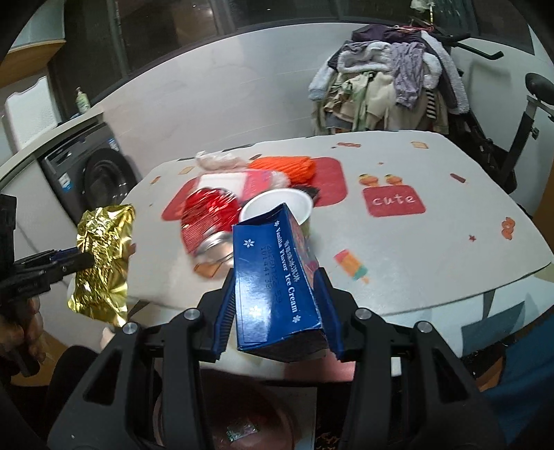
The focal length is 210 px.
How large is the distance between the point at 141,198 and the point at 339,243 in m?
0.538

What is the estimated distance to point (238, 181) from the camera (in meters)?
0.348

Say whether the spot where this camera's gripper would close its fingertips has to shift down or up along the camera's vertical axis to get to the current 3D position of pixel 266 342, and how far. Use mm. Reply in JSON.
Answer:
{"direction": "down", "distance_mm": 19}

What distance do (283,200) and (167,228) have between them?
0.802 ft

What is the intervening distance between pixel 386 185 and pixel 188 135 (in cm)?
119.6

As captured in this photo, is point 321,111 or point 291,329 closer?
point 291,329

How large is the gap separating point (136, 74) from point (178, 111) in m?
0.437

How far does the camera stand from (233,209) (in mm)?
275

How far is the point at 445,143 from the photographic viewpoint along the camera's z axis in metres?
0.414

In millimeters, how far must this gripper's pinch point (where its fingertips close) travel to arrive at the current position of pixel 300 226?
104

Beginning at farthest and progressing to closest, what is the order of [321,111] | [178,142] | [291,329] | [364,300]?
[178,142] → [321,111] → [364,300] → [291,329]

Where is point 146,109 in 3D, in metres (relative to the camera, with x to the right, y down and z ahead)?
(-0.797, -0.690, 0.991)

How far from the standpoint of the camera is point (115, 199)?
1047mm

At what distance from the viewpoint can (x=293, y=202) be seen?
0.265 m

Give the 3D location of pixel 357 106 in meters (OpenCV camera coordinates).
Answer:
(0.310, -0.442, 0.692)

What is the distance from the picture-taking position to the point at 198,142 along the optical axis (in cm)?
119.0

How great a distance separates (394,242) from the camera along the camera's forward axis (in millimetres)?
237

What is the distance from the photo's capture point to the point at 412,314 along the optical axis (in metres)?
0.167

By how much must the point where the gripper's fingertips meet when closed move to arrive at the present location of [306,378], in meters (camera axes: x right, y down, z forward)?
(0.027, 0.109, 0.028)

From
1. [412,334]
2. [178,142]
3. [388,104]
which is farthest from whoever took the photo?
[178,142]

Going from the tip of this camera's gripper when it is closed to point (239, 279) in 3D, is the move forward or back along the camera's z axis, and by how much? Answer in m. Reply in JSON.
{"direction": "back", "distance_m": 0.020}

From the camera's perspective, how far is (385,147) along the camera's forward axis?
1.433ft

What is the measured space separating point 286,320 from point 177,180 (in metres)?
0.563

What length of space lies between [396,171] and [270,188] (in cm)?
24.3

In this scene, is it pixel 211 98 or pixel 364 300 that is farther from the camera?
pixel 211 98

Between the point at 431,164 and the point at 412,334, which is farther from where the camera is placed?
the point at 431,164

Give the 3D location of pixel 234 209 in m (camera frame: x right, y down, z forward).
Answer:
(-0.055, -0.017, 0.275)
